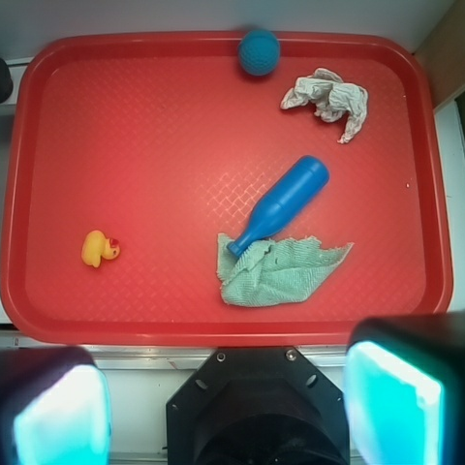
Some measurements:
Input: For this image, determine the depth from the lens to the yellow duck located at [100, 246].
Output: about 27.3 centimeters
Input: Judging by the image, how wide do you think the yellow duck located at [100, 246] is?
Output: about 2.7 centimeters
